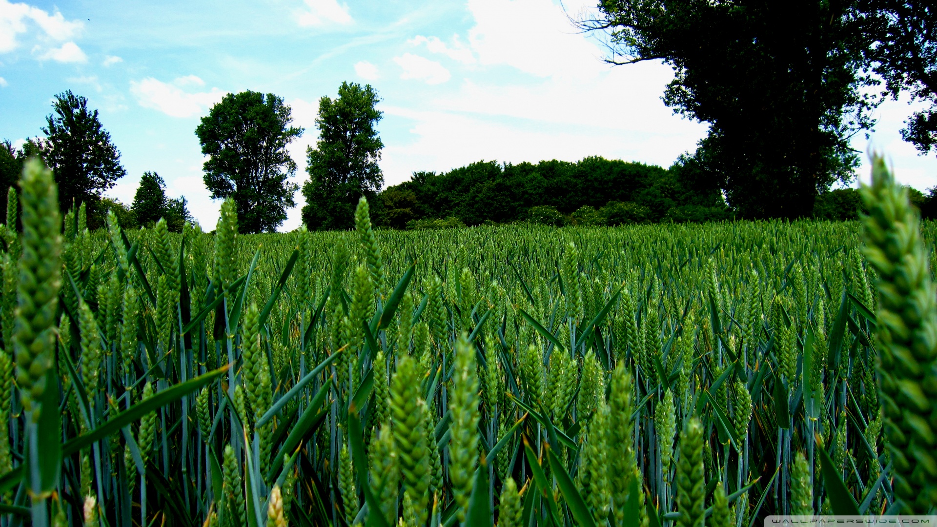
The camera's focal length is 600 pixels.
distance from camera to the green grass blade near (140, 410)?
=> 12.7 inches
